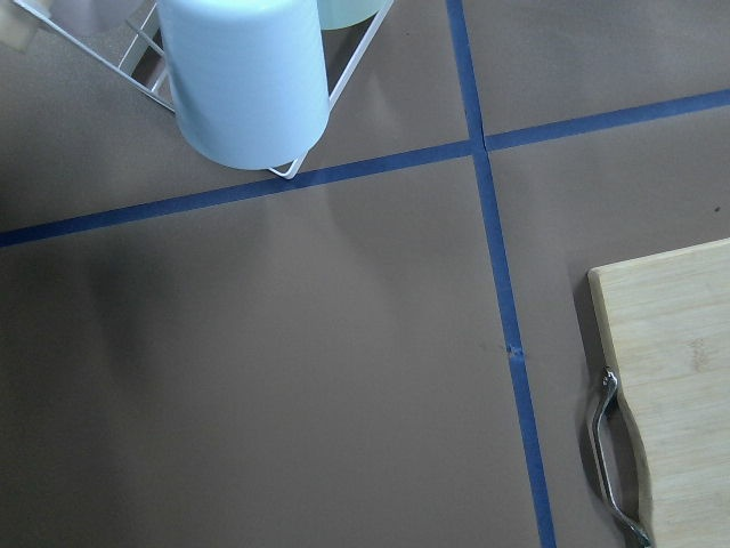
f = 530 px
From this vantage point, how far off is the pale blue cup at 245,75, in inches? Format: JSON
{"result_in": 8.2}
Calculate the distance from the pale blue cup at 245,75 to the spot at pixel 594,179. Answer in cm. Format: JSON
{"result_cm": 22.8}
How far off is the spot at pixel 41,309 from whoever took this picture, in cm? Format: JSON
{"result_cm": 36.3}
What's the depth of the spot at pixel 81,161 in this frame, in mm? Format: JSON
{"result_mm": 359}
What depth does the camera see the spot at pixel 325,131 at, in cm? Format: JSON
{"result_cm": 34.6}
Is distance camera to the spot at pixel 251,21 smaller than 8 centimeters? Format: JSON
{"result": false}
